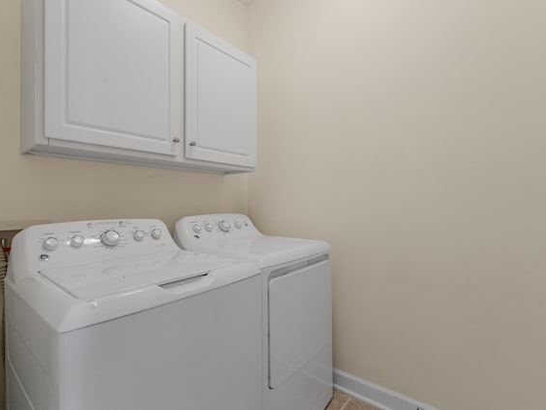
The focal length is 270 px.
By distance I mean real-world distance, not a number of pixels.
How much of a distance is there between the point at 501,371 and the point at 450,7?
1660mm

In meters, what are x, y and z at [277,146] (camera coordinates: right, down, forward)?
(0.03, -0.42, 1.96)

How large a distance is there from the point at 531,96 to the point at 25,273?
2.00 m

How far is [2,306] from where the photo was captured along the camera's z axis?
3.40 feet

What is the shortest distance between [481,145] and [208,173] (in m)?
1.50

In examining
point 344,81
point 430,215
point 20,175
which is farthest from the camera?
point 344,81

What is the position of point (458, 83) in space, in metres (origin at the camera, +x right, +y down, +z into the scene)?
(0.86, -0.57, 1.31)

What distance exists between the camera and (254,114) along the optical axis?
5.69 ft

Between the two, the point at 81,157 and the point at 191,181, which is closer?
the point at 81,157

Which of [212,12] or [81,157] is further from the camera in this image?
[212,12]

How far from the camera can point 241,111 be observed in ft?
5.38

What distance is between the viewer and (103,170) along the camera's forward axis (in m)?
1.33

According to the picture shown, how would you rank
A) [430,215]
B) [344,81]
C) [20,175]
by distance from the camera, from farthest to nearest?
[344,81], [430,215], [20,175]

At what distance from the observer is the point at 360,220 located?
1590 millimetres

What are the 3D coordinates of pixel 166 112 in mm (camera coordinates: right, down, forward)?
(-499, -430, 1251)

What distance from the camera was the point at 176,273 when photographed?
0.85 m

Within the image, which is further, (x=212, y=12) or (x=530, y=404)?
(x=212, y=12)

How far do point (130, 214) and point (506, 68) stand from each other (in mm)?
1882

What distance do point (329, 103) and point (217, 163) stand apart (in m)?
0.80

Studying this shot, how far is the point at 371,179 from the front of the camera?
5.09 ft

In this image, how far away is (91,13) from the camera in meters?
1.00

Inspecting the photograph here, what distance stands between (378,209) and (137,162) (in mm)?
1328

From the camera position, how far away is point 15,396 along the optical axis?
88 cm
